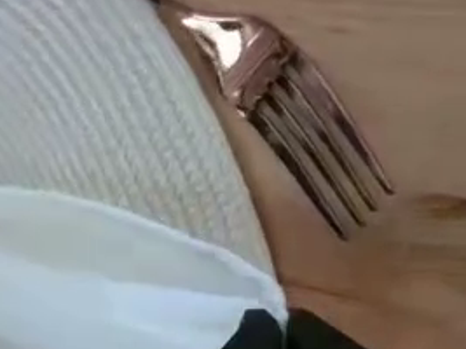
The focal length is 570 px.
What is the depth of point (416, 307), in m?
0.138
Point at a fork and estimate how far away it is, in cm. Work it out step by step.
Location: (273, 84)
Endpoints: (217, 80), (277, 29)
Span in pixels = √((277 - 217)² + (80 - 29)²) = 79 px
True span ≈ 2.1 cm
Distance = focal length · true span / span in pixels = 570 · 2.1 / 79 = 15.2 cm
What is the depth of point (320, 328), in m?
0.094
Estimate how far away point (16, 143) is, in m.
0.198
